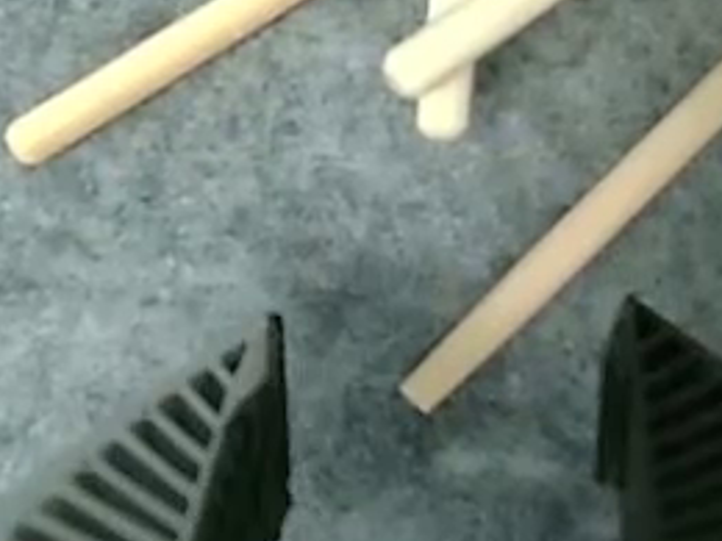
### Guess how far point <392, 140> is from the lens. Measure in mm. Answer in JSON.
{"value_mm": 122}

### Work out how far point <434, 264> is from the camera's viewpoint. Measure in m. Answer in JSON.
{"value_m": 0.123}

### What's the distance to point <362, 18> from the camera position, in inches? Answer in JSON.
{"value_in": 4.8}

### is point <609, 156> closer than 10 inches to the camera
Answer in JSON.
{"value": true}

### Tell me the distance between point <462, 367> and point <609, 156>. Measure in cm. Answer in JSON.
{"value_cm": 2.5}

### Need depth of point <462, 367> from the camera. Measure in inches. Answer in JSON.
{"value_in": 4.8}

